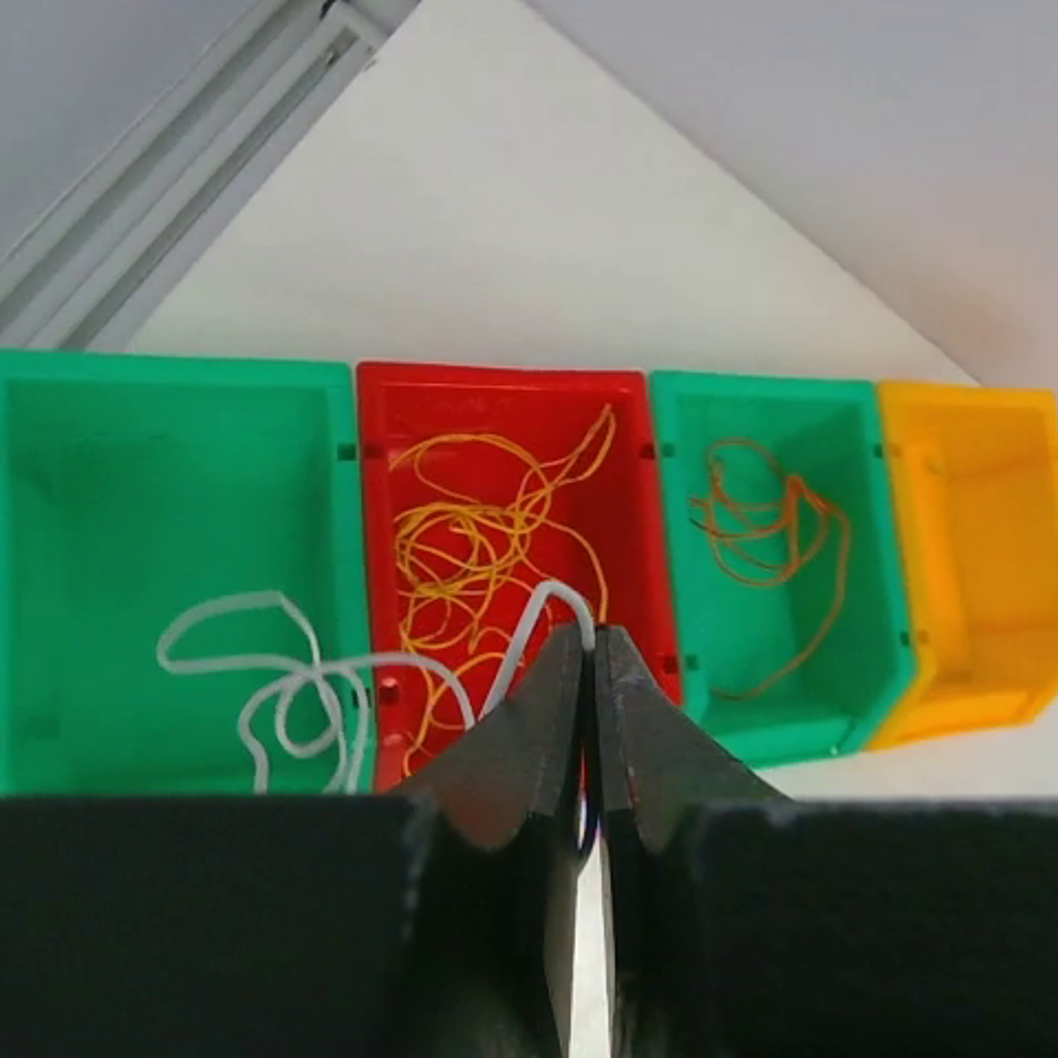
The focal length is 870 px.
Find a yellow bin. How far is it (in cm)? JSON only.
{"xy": [1001, 622], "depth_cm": 48.3}
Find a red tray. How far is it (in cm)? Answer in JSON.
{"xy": [408, 402], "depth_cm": 33.9}
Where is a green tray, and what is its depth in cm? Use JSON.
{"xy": [148, 486], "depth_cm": 34.1}
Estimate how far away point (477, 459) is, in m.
0.401
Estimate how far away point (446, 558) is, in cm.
38.7
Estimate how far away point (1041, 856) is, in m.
0.032
